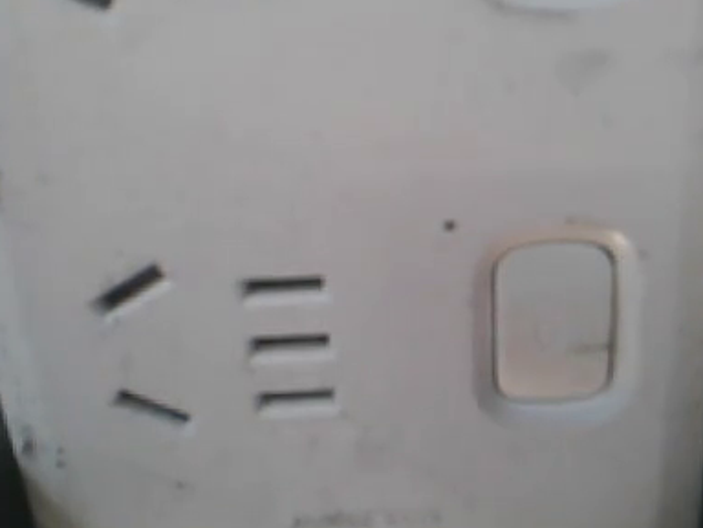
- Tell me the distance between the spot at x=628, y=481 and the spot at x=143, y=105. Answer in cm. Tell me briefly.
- Best guess: 4.8 centimetres.
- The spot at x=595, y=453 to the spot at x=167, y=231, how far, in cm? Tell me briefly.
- About 3.7 centimetres.
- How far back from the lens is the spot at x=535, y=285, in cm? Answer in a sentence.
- It's 6.4 centimetres away.
